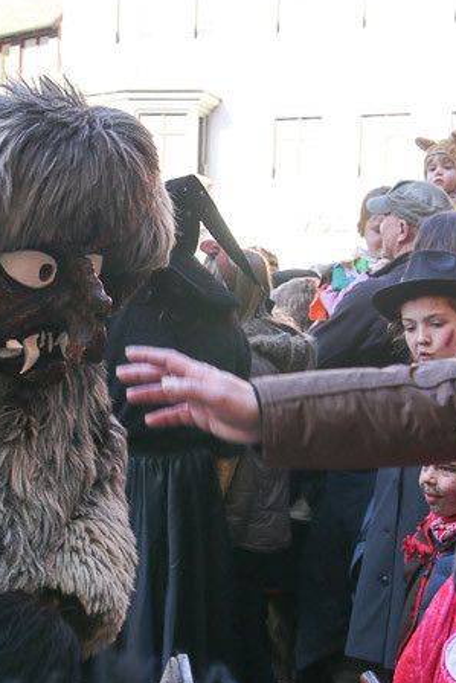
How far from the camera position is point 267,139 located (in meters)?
26.1

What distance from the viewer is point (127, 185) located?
7.90ft

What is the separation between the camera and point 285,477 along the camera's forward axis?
4.48 meters

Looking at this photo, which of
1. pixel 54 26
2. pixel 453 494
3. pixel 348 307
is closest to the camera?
pixel 453 494

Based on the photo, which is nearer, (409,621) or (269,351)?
(409,621)

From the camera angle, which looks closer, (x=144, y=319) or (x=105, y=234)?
(x=105, y=234)

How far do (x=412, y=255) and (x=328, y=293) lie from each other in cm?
337

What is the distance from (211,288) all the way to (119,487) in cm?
126

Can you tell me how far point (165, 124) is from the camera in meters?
26.2

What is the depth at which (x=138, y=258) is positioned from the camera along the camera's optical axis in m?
2.63

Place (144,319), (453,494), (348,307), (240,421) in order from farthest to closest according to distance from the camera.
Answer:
(348,307)
(144,319)
(453,494)
(240,421)

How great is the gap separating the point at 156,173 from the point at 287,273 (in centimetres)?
488

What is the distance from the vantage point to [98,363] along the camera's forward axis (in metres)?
2.68

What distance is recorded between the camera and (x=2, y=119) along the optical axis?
234cm

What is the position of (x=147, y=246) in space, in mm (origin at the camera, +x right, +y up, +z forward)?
(-178, 207, 2600)

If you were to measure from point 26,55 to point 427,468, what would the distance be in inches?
1131

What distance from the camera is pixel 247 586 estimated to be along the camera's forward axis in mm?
4410

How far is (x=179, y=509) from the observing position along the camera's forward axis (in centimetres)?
409

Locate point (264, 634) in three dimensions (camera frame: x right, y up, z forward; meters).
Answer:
(0.14, -1.10, 4.37)

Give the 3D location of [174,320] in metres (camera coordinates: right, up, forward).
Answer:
(-0.18, 0.07, 3.90)

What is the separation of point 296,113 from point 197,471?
22410 mm

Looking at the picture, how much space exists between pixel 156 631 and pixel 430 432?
2363 mm

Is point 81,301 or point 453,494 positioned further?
point 453,494
